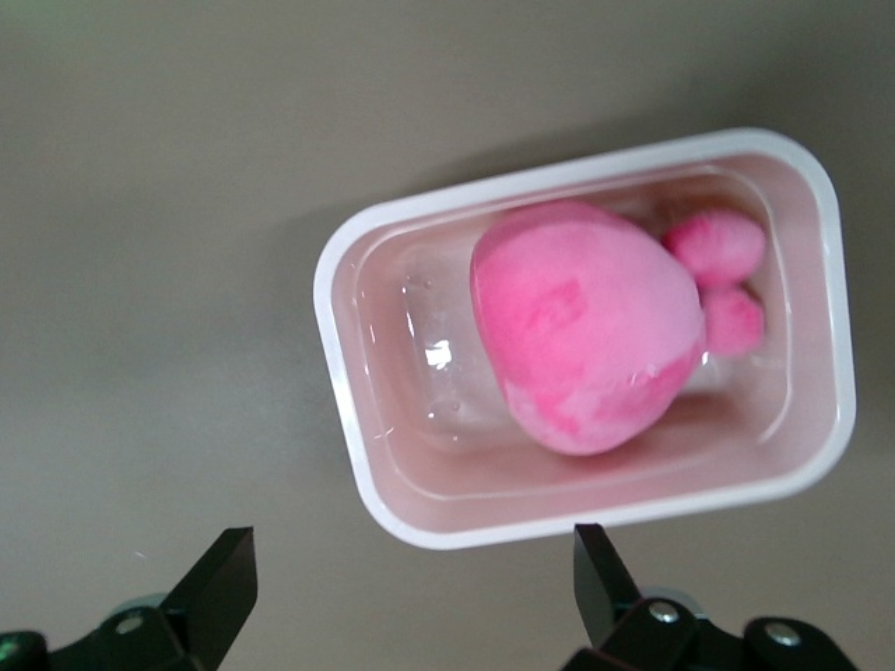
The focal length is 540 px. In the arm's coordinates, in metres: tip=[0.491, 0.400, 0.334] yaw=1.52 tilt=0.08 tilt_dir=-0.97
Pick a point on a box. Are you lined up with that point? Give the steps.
Box: at (449, 474)
Going straight down, the gripper lands at: (457, 344)
Error right in the picture ≈ -0.006 m
Error up in the picture ≈ -0.101 m
Picture right, in the arm's axes = (cos(yaw), sin(yaw)) = (cos(1.52), sin(1.52)) = (0.051, 0.999)
Picture up, in the arm's axes = (-sin(yaw), cos(yaw)) = (-0.999, 0.051)
Move = error right × picture right + error up × picture up = -0.006 × (0.051, 0.999) + (-0.101) × (-0.999, 0.051) = (0.101, -0.011) m
New position = tip + move = (0.491, 0.400) + (0.101, -0.011) = (0.592, 0.389) m
Distance to move = √(0.101² + (-0.011)²) = 0.102 m
Lined up (within 0.02 m)? 0.102 ≥ 0.02, so no
